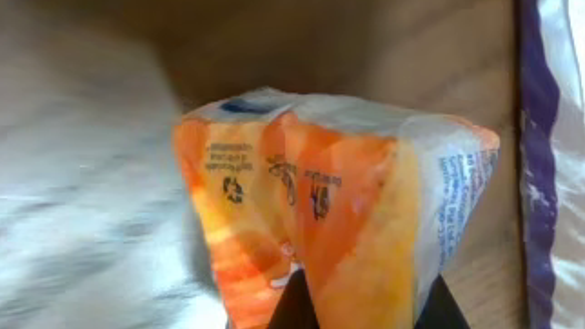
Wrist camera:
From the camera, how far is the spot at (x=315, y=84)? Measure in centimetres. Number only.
11.1
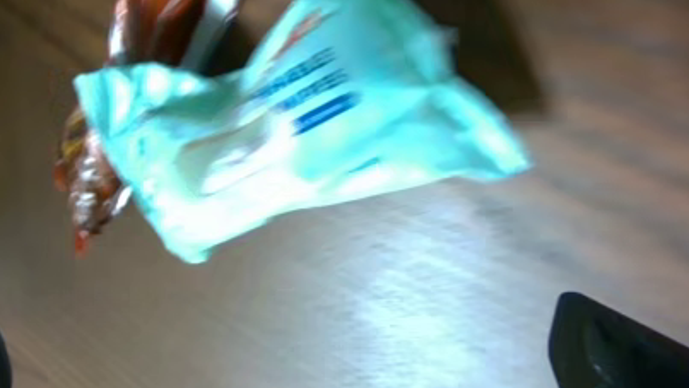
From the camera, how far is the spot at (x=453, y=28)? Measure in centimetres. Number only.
16.0
